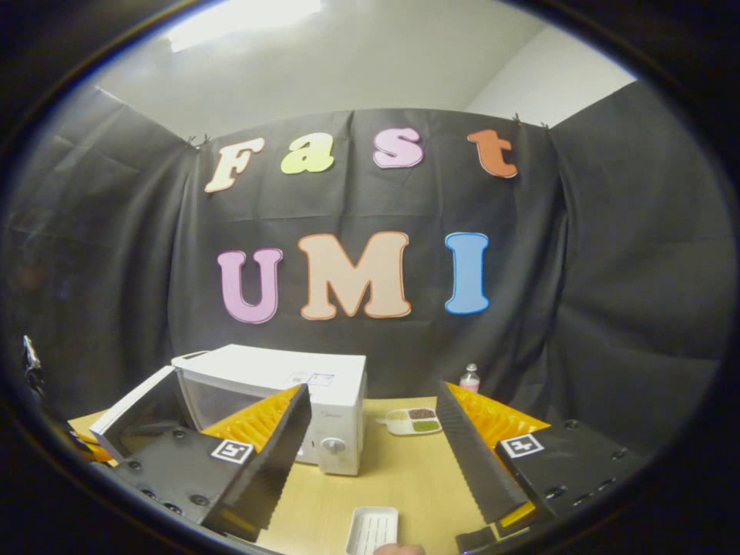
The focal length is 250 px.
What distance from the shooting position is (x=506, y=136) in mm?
798

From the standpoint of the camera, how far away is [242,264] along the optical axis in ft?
2.598

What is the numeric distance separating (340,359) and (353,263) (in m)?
0.359

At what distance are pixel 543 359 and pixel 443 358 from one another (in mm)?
453

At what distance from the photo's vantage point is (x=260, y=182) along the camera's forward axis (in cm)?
82.7

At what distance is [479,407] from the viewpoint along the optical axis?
0.108 metres

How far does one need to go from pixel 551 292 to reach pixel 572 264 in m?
0.154

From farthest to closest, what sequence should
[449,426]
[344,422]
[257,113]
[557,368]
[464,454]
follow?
[257,113], [557,368], [344,422], [449,426], [464,454]

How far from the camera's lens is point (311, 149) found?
0.835 metres

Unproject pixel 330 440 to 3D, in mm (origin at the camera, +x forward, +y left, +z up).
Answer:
(354, 74, -340)

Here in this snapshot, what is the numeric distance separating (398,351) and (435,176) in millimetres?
720

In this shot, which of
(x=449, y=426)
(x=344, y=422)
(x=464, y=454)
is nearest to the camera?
(x=464, y=454)

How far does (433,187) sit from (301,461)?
1008mm

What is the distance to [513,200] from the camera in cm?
79.1

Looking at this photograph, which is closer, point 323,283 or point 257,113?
point 323,283

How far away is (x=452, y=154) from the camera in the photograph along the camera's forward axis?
809 millimetres

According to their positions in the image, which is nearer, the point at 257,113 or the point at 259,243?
the point at 259,243

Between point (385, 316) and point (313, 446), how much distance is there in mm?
520

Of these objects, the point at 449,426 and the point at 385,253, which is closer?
the point at 449,426

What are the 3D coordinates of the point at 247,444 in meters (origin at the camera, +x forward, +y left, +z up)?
(0.067, 0.050, -0.075)

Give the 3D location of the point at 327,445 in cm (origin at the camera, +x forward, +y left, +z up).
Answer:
(35.1, 8.0, -35.3)

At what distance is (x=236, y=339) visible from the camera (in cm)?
77.8

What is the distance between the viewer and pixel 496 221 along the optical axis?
2.600 feet
